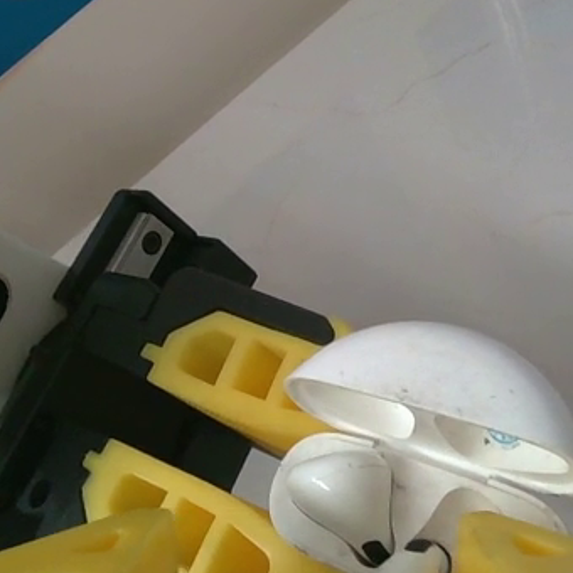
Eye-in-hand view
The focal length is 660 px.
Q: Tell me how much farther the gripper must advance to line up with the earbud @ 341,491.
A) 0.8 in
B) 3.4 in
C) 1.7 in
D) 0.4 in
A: D
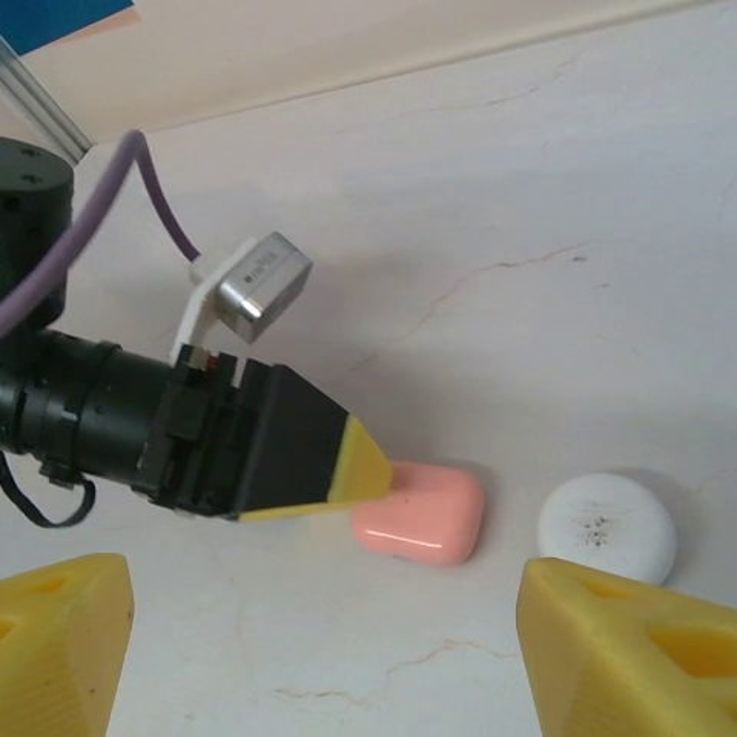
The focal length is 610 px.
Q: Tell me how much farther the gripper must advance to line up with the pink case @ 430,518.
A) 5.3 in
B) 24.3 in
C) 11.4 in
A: A
